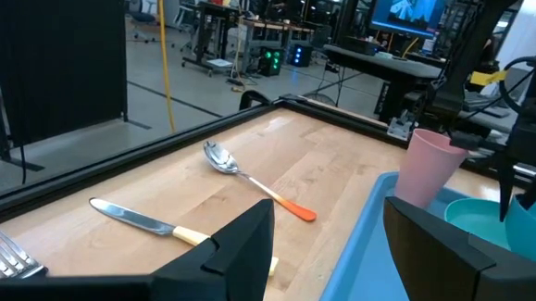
If the cup were pushed directly toward the centre of the photo, which way would it move in the image, left or right?
(A) right
(B) left
(B)
To put the cup at the image centre by turning the camera, should the camera turn left or right?
(A) left
(B) right
(B)
